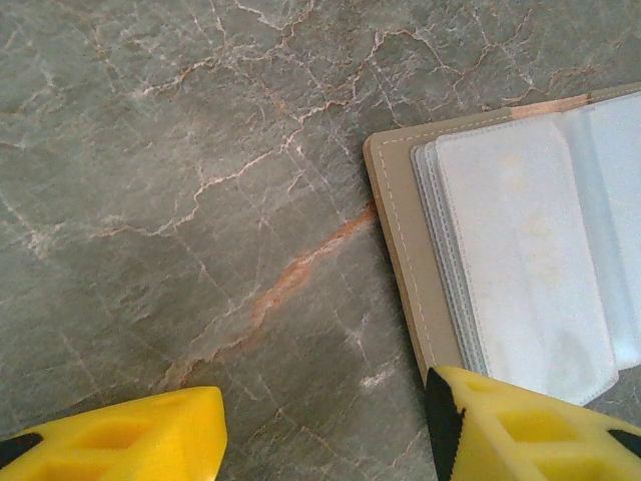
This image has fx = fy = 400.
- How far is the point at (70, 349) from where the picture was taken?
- 3.3 in.
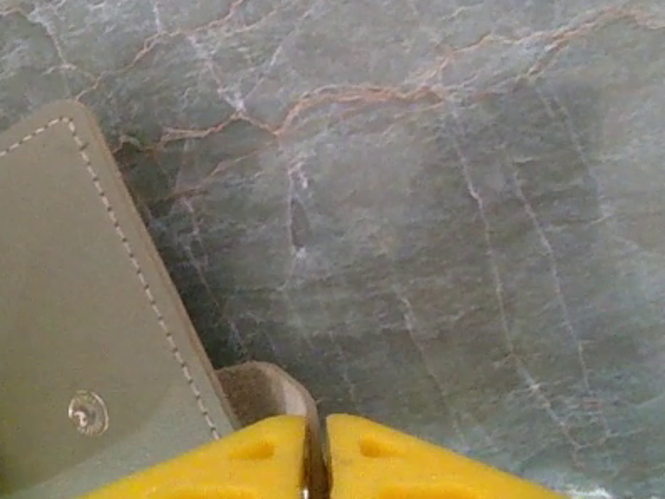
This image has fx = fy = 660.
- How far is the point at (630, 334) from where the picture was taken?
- 4.4 in.
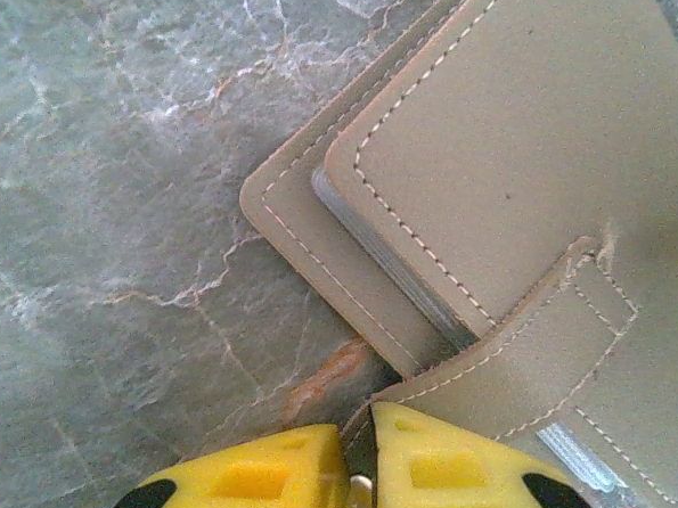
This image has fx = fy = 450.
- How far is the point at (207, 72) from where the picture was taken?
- 3.0 in.
